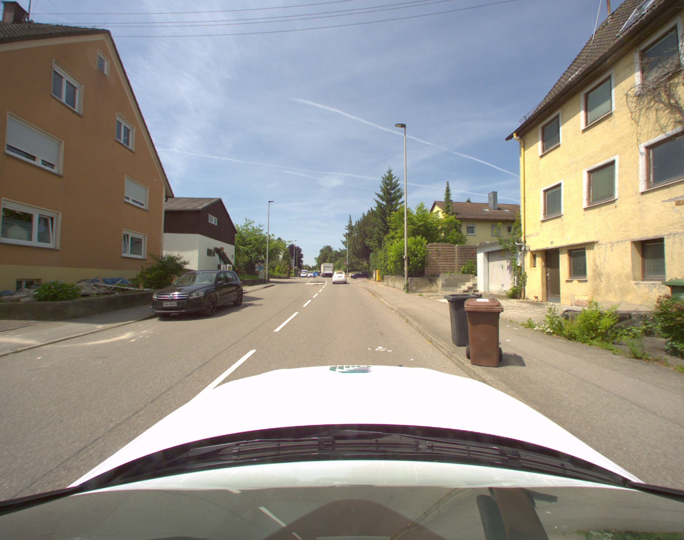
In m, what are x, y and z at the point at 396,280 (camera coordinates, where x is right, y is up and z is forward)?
(3.53, -0.82, 18.20)

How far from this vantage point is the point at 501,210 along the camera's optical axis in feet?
106

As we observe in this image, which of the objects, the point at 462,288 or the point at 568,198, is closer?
the point at 568,198

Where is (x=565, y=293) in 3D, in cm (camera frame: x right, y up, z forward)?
(733, -82, 859)

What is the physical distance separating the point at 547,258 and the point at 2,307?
56.3 ft

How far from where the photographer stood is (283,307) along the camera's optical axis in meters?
10.8

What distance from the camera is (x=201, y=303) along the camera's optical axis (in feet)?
27.5

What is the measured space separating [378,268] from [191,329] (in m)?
23.8

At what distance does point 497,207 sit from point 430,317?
3181cm

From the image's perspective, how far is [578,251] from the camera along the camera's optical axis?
854cm

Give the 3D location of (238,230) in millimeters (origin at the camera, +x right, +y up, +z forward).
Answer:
(-13610, 4735, 32148)

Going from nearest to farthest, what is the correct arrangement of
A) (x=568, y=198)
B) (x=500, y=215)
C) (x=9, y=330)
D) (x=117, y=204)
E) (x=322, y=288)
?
(x=9, y=330) < (x=568, y=198) < (x=117, y=204) < (x=322, y=288) < (x=500, y=215)

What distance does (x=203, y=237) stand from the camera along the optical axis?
2316 cm

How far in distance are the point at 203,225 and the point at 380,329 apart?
880 inches

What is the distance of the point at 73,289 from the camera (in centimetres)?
794

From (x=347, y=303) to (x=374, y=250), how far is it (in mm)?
19243

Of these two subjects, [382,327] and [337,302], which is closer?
[382,327]

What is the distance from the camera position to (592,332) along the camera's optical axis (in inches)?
183

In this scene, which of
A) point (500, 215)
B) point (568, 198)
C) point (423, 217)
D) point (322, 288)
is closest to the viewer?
point (568, 198)

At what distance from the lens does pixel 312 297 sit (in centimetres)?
1459

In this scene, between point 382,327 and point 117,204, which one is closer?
point 382,327

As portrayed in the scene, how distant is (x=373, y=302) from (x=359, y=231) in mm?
22269

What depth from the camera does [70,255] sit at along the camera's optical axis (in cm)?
1030
